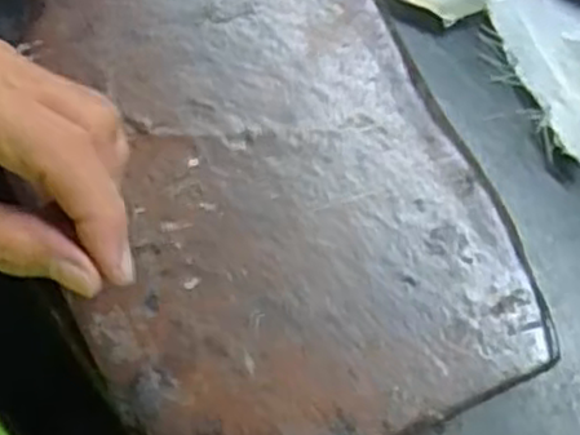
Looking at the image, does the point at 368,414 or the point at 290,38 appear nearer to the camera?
the point at 368,414

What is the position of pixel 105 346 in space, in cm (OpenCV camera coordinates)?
(-7.1, 5.0, 34.2)

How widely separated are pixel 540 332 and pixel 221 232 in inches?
5.10

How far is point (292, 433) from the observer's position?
34.0 centimetres

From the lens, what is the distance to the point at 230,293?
0.35 m

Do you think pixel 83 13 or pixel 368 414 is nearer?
pixel 368 414

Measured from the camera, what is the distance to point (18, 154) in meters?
0.25

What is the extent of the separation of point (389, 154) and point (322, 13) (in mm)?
70

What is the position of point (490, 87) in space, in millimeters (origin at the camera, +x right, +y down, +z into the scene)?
(87, -58, 408)

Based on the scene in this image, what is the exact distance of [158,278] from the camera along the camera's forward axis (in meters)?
0.35

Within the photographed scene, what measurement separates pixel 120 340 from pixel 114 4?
0.15m

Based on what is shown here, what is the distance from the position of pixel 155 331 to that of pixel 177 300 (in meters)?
0.01

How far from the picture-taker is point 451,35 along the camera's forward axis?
0.41m

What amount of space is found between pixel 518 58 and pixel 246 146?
13.1cm

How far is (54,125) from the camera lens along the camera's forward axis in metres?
0.26

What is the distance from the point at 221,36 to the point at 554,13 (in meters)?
0.15

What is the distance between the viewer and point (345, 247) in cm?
36.3

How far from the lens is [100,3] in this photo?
38.3 cm

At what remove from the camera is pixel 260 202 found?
0.36 meters

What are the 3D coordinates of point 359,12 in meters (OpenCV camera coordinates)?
(0.030, -0.090, 0.394)
